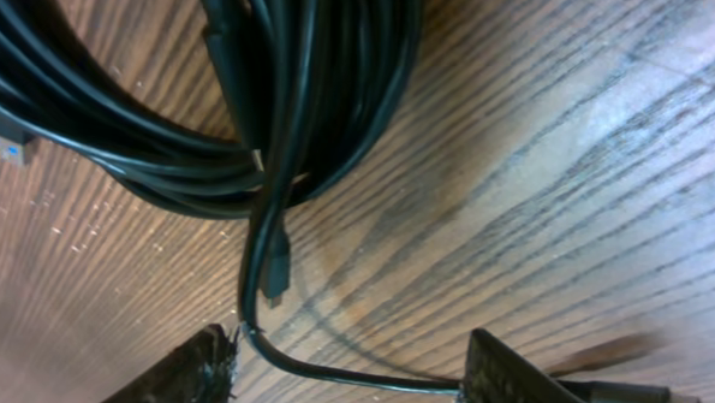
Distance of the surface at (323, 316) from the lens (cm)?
Its depth is about 15.4 cm.
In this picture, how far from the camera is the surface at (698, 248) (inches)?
About 4.0 in from the camera.
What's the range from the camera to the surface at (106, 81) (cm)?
That's 10.6 cm.
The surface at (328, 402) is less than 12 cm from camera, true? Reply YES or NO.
NO
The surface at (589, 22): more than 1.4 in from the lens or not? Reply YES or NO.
YES
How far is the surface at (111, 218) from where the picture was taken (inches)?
It's roughly 5.7 in from the lens.
